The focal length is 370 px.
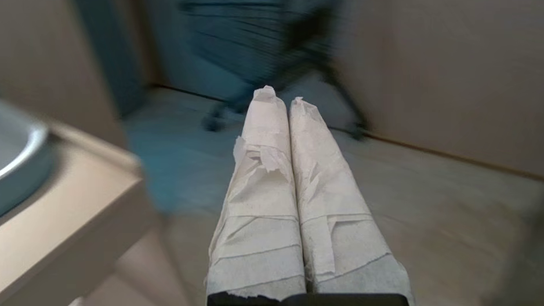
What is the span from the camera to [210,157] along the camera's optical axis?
6.711ft

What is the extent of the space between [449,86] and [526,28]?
0.340m

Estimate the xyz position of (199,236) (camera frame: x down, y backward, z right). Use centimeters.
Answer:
(35.7, -161.9, -31.3)

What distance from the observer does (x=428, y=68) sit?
158.5 cm

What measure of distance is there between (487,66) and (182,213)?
54.84 inches

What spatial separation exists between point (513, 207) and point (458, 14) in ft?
2.706

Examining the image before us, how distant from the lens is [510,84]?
1.469 meters

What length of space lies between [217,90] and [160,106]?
396 millimetres

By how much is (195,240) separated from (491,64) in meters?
1.361

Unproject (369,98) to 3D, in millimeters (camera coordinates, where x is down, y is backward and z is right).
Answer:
(-259, -1817, 459)

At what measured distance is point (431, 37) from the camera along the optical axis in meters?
1.503

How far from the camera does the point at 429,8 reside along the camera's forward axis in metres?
1.436

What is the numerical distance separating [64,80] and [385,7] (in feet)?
3.978

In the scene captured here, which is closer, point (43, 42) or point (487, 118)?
point (43, 42)

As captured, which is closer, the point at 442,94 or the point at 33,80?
the point at 33,80

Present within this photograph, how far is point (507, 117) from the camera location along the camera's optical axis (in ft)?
5.104

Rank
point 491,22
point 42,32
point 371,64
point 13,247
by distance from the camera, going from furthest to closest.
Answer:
point 371,64 → point 491,22 → point 42,32 → point 13,247

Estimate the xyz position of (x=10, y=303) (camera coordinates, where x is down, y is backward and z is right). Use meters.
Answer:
(0.178, -0.437, -0.309)

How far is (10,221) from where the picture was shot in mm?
510

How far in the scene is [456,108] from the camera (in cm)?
163.6

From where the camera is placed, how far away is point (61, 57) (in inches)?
41.63

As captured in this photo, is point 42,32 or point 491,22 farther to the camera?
point 491,22

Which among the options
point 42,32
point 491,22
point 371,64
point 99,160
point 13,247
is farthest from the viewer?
point 371,64
